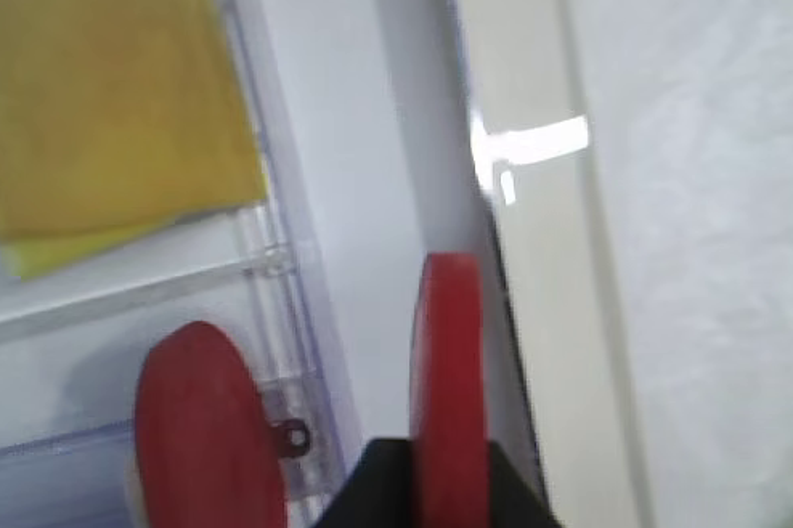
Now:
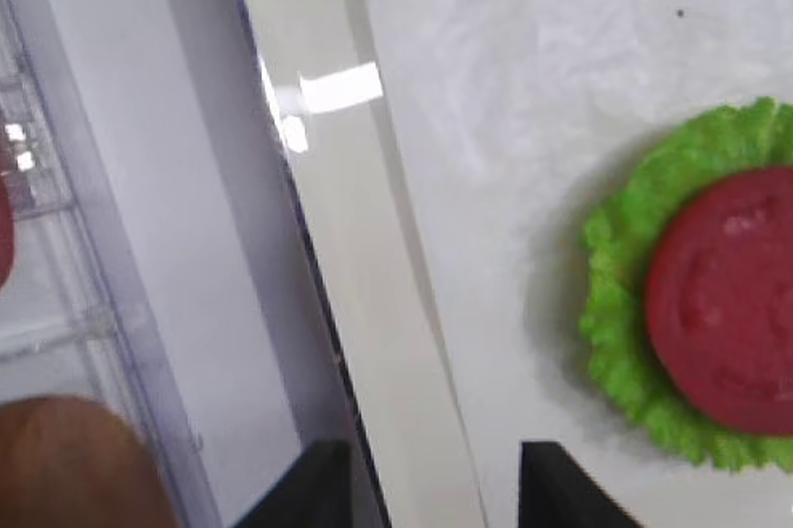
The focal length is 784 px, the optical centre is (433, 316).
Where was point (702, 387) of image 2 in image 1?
out of view
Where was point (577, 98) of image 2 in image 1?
out of view
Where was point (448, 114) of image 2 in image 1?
[687, 410]
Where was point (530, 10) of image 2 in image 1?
[779, 311]
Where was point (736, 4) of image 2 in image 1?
out of view
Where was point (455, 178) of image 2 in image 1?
[691, 471]
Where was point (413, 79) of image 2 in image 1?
[653, 376]
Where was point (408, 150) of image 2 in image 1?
[644, 442]
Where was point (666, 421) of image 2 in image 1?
out of view
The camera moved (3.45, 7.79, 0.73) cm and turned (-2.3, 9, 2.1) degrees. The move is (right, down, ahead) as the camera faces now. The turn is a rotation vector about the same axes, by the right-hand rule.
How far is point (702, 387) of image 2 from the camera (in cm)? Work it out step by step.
Same point in image 1: out of view, so can't triangulate
Depth ≈ 23.8 cm
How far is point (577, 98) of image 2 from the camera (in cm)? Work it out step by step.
Same point in image 1: out of view, so can't triangulate
Depth ≈ 24.4 cm
